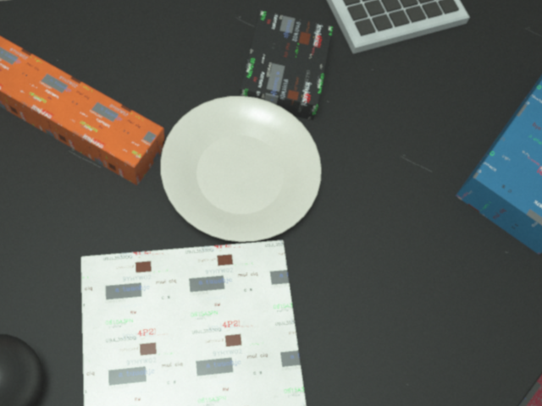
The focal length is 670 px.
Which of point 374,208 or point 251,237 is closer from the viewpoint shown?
point 251,237

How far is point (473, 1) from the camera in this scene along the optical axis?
0.714 m

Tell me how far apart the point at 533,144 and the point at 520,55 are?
136 millimetres

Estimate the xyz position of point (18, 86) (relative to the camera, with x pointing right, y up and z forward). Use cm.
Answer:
(-21.7, 10.0, 57.1)

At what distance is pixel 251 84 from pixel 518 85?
0.903 ft

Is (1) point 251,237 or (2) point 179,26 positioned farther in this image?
(2) point 179,26

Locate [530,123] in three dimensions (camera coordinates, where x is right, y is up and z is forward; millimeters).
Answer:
(235, 73, 611)

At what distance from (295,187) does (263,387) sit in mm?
177

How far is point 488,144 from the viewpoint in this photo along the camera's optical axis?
648 millimetres

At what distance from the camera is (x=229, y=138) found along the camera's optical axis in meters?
0.614

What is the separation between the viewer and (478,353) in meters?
0.567

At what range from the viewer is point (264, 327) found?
53.6 cm

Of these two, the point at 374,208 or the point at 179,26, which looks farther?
the point at 179,26

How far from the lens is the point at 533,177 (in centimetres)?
58.9

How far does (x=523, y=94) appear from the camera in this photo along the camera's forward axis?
0.675 m

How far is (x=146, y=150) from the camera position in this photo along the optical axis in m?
0.563

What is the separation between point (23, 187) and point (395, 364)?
0.351 metres

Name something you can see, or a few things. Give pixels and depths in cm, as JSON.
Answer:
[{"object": "box", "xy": [287, 63], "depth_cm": 62.3}, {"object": "plate", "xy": [240, 168], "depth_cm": 60.3}]
